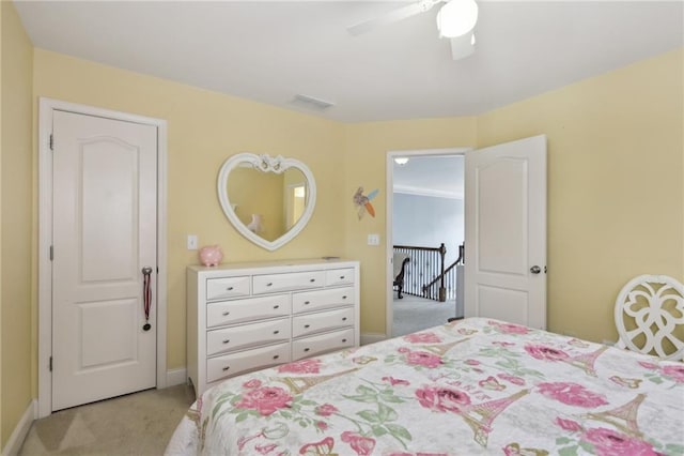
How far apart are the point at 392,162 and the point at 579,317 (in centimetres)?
214

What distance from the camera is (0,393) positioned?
5.37ft

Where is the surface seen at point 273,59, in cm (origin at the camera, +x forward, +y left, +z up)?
(234, 47, 115)

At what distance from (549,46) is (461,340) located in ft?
6.24

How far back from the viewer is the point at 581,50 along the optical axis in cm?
220

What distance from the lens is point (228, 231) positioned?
294cm

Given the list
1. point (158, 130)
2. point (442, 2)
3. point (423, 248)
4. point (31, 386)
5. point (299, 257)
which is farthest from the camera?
point (423, 248)

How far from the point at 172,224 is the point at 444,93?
2459 millimetres

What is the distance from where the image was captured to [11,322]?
1785 millimetres

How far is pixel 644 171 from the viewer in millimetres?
2281

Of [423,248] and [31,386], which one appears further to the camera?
[423,248]

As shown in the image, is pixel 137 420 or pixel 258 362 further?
pixel 258 362

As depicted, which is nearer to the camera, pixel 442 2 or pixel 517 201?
pixel 442 2

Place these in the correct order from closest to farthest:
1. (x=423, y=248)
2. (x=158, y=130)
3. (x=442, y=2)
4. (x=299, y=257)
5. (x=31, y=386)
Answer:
(x=442, y=2) → (x=31, y=386) → (x=158, y=130) → (x=299, y=257) → (x=423, y=248)

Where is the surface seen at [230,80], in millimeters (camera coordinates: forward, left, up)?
(2662, 869, 1144)

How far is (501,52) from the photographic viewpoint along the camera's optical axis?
224cm

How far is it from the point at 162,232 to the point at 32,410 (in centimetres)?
132

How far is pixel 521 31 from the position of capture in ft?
6.53

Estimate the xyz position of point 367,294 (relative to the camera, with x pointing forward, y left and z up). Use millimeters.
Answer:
(3664, -269, -716)

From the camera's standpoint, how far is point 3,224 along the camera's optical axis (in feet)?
5.42

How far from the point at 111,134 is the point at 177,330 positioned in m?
1.53

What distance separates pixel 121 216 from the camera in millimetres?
2463

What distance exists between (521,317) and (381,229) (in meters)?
1.50
